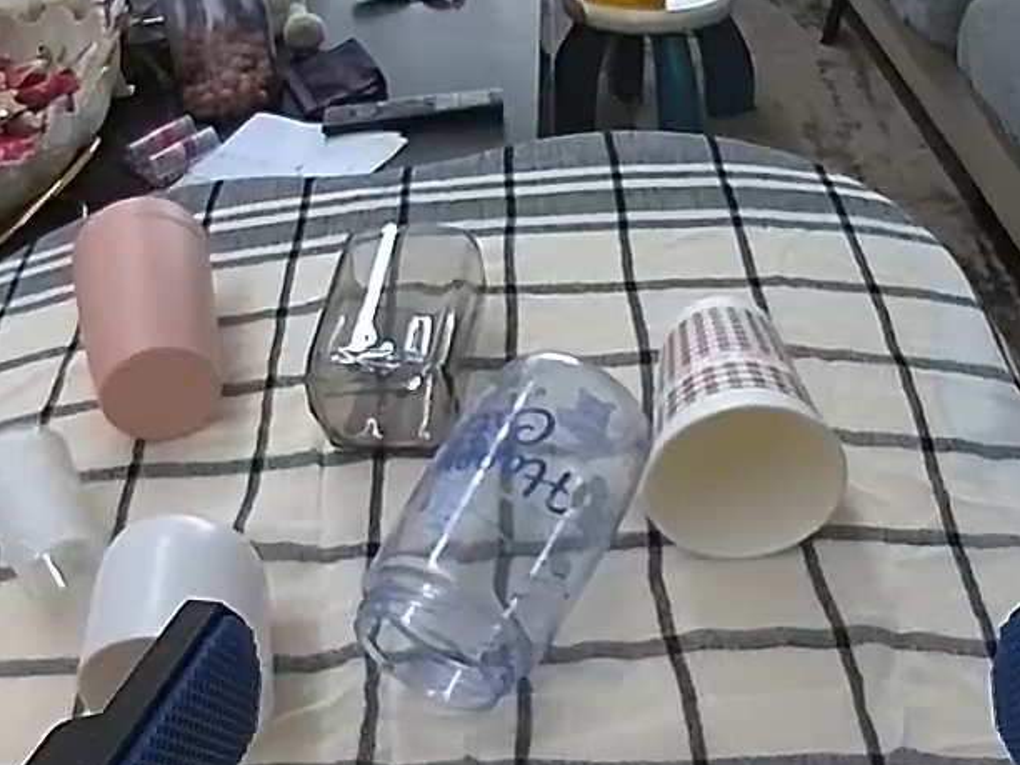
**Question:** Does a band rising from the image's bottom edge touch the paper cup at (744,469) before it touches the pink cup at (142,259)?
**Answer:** yes

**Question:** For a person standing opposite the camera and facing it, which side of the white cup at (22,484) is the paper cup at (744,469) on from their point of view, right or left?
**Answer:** left

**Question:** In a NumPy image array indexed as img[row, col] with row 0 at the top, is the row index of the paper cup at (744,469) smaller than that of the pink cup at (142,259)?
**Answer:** no

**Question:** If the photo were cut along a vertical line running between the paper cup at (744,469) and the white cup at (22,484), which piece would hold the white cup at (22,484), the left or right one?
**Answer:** left

